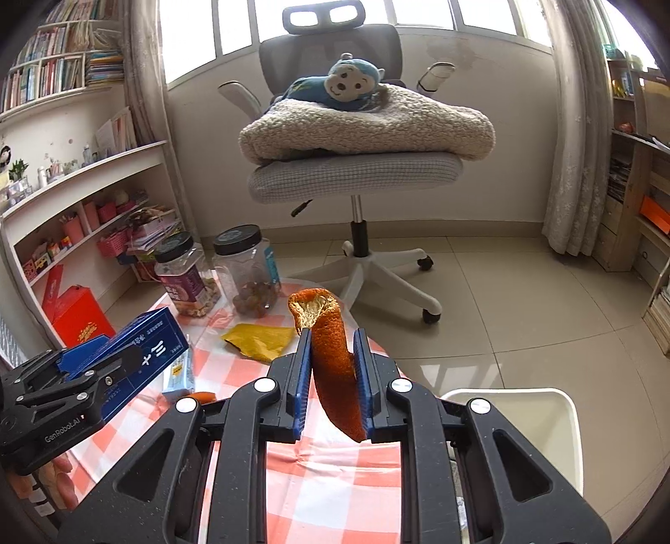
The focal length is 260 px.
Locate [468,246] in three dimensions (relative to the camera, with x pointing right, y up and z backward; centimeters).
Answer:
(64.1, 13.0, -112.0)

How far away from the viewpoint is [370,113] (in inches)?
17.70

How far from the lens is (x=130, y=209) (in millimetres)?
1073

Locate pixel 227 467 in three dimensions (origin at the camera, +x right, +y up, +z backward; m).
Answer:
(-0.025, -0.044, -0.043)

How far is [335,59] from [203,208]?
1.071 meters

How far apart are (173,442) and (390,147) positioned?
0.509m

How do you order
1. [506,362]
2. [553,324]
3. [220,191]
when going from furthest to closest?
[220,191]
[553,324]
[506,362]

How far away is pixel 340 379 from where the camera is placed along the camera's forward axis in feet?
0.340

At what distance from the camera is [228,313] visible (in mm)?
496

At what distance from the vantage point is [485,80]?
2.580ft

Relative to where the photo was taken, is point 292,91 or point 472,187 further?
point 472,187

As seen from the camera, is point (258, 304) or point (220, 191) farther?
point (220, 191)

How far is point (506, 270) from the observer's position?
0.919 m

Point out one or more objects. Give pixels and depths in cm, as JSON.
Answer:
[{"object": "orange peel", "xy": [330, 355], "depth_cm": 10.7}]

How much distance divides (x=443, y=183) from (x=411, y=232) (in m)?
0.802

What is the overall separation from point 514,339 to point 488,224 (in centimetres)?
73.2

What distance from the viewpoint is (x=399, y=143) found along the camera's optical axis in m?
0.432

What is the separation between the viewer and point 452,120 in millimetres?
407
